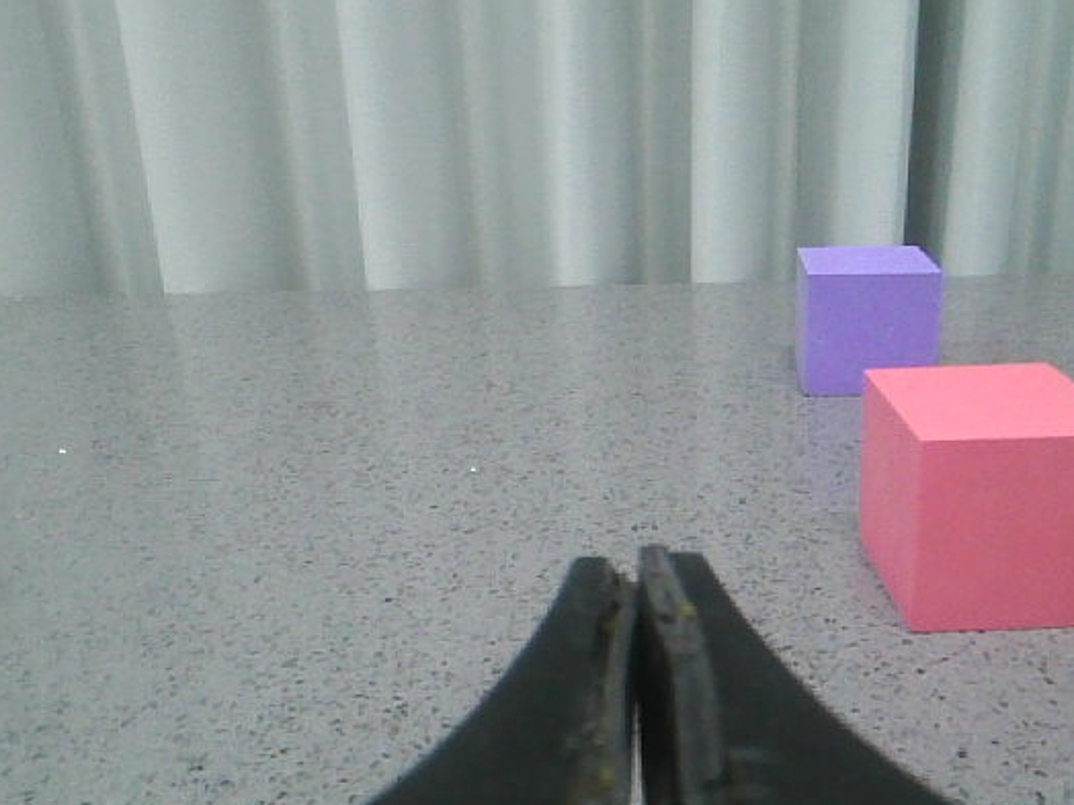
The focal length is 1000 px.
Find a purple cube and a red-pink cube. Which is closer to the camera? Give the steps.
Purple cube: at (865, 316), depth ≈ 46.5 cm
Red-pink cube: at (995, 492), depth ≈ 27.6 cm
Compare the depths: 27.6 < 46.5
Closer: red-pink cube
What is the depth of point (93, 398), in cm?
50.5
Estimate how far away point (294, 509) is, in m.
0.380
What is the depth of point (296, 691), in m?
0.273
